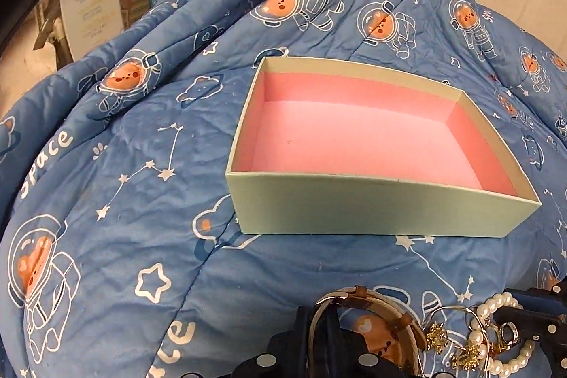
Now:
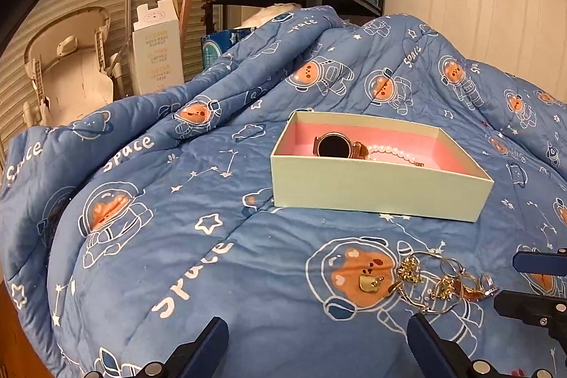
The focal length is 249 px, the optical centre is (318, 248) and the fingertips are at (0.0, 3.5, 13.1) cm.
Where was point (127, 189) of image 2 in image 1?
[47, 226]
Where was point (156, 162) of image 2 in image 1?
[77, 164]
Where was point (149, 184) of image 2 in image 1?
[71, 210]
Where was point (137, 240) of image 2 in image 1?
[72, 325]
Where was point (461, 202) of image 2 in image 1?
[498, 221]
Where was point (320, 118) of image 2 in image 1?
[299, 66]
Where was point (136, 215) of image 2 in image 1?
[63, 275]
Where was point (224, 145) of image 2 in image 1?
[164, 117]
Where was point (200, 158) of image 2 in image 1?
[132, 145]
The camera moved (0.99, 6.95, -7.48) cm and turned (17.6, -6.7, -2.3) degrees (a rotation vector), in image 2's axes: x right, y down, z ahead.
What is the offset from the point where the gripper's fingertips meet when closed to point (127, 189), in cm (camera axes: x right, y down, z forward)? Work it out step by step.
Match in image 1: (47, 226)
Lens distortion: noticeable, but triangulation still works here
Without the rotation = (47, 226) rotated by (-17.6, 6.7, 2.3) degrees = (100, 292)
Parallax in y = 292 - 189 = 103 px
Pixels from centre = 292 - 248 = 44 px
Depth = (focal length * move down - pixels from centre * move ahead) / parallax = (249 * 6.95 - 44 * (-7.48)) / 103 = (1730.55 - (-329.12)) / 103 = 2059.67 / 103 = 20.0 cm
Right of the camera: about -20.1 cm
Down from the camera: about -6.3 cm
Offset = (right, down, depth) - fingertips = (-20.1, -6.3, 20.0) - (0.0, 3.5, 13.1) = (-20.1, -9.8, 6.9) cm
Would closing now pinch that exact spot? no
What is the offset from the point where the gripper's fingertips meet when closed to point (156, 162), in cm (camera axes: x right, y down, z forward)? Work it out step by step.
Match in image 1: (77, 164)
Lens distortion: too large to triangulate
Depth: about 23.8 cm
Right of the camera: about -19.4 cm
Down from the camera: about -10.4 cm
Offset = (right, down, depth) - fingertips = (-19.4, -10.4, 23.8) - (0.0, 3.5, 13.1) = (-19.4, -13.9, 10.7) cm
Would closing now pinch that exact spot? no
